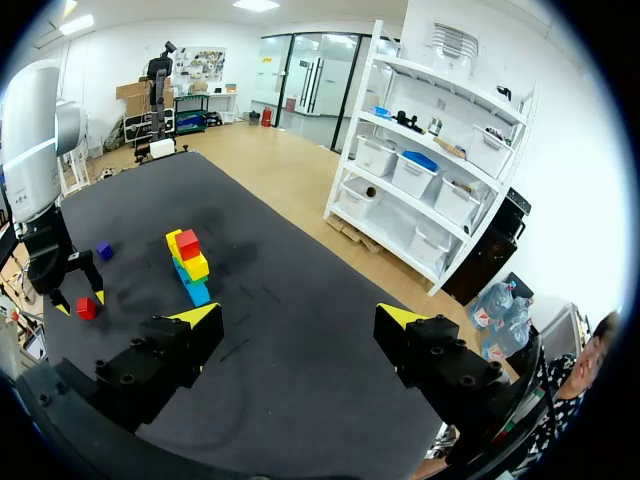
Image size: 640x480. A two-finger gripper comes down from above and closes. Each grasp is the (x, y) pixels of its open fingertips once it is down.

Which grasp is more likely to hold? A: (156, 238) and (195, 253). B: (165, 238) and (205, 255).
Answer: B

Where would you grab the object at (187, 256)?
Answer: [[171, 257], [200, 241]]

